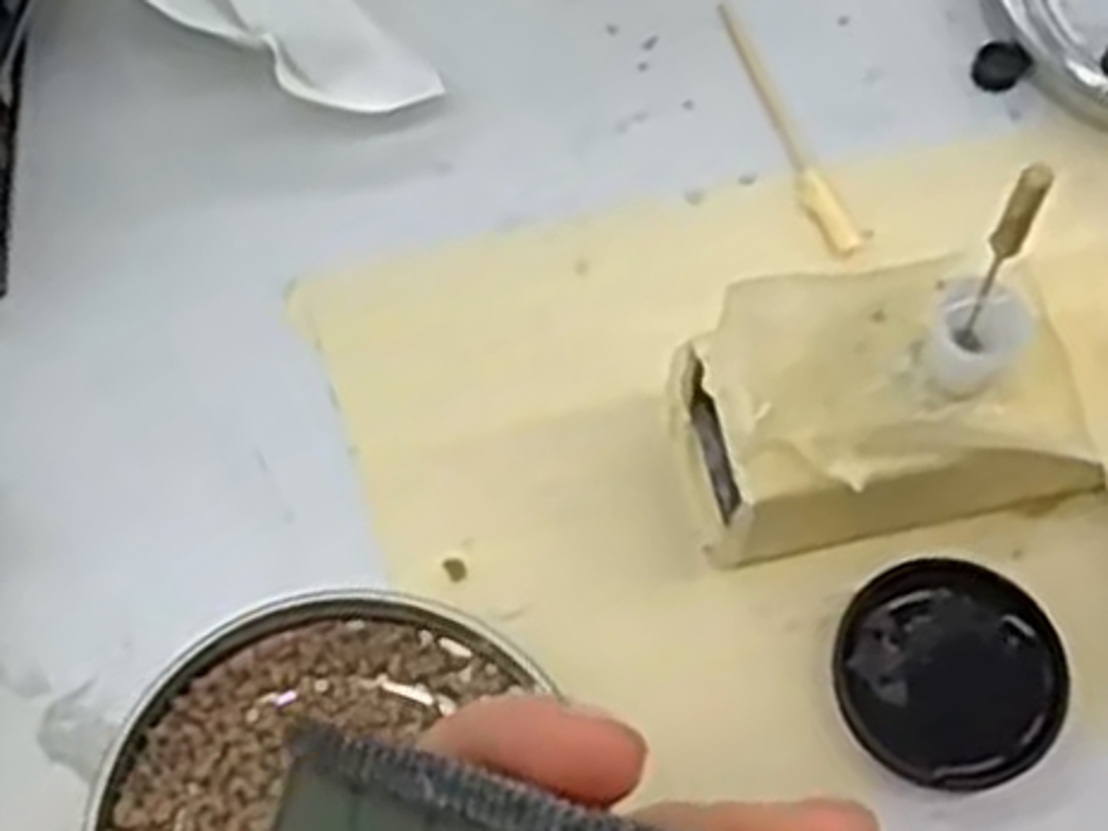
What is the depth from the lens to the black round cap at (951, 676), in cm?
28.0
